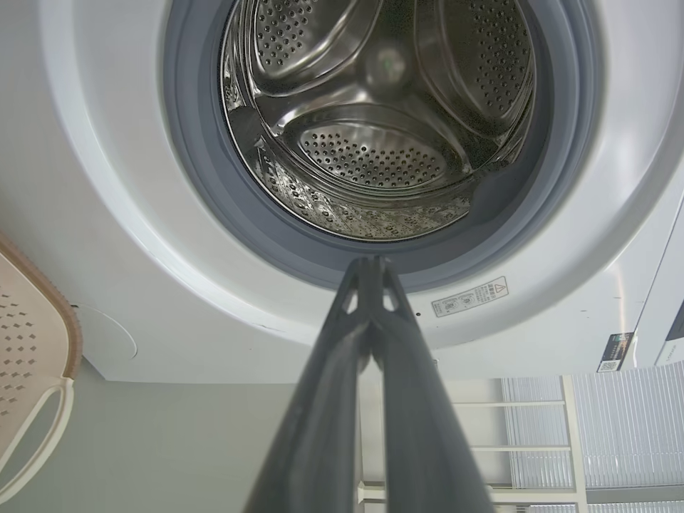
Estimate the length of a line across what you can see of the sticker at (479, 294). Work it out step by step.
Actual size ≈ 8.2 cm
Opposite edges: (435, 311), (506, 285)
Apparent size = √((506 − 435)² + (311 − 285)²) = 76 px
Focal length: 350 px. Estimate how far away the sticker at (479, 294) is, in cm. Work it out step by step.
Distance from the camera = focal length × actual size / apparent size = 350 × 8.2 / 76 = 37.8 cm
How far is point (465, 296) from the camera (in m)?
0.379
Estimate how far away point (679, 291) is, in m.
0.337
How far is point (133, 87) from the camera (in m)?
0.283
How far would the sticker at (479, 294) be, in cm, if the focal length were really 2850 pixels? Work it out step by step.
Distance from the camera = focal length × actual size / apparent size = 2850 × 8.2 / 76 = 307.5 cm
